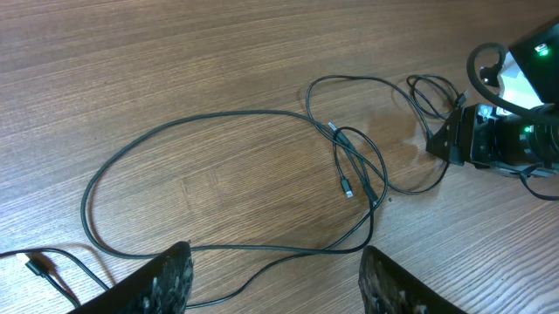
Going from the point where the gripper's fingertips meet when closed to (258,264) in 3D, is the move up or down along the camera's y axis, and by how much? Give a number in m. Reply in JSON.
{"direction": "down", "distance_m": 0.087}

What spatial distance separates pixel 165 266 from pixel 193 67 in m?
0.334

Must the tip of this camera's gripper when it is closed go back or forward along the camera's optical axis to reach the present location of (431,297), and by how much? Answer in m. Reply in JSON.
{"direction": "back", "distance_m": 0.035}

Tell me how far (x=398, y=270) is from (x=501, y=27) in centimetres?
67.3

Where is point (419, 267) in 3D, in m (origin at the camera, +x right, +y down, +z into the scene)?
(0.181, 0.142, 0.364)

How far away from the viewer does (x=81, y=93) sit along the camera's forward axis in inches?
12.69

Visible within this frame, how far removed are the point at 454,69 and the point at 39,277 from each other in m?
0.626

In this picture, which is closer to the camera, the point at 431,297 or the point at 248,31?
the point at 431,297

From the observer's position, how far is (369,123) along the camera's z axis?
406mm

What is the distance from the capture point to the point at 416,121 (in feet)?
1.401

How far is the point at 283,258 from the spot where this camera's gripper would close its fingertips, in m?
0.246

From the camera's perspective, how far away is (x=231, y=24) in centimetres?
39.5

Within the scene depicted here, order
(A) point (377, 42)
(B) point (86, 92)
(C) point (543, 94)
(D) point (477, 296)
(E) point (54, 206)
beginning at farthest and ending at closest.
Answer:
(A) point (377, 42)
(D) point (477, 296)
(B) point (86, 92)
(E) point (54, 206)
(C) point (543, 94)

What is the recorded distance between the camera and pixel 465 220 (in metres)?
0.400

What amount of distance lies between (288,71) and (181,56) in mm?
144

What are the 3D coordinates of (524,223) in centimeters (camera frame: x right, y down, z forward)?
(37.0, 10.0, 42.4)

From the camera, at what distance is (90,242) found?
0.285 meters

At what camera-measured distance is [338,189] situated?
0.366 metres

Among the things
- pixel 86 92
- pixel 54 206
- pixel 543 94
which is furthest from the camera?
pixel 86 92

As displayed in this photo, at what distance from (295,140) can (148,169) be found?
17.9 cm

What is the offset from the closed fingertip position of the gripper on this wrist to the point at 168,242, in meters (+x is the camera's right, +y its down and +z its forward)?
(-0.119, 0.058, 0.207)

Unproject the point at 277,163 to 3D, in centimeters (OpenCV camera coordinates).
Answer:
(-0.3, 0.7, 35.6)

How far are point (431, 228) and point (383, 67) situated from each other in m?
0.249

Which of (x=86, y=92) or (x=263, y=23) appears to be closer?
(x=86, y=92)

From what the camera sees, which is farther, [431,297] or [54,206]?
[54,206]

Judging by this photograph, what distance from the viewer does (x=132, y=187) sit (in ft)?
1.012

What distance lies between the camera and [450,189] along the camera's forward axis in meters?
0.409
